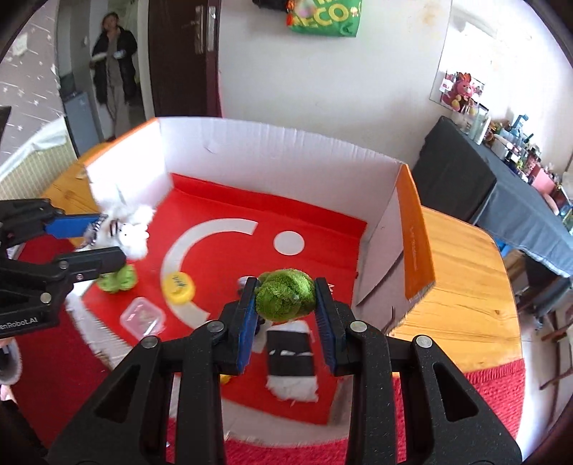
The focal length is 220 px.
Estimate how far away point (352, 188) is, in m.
0.21
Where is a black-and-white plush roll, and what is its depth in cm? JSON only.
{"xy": [291, 380], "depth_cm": 12.1}
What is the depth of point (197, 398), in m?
0.04
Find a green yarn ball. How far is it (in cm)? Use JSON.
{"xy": [285, 294], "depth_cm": 9.9}
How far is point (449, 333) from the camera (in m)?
0.18
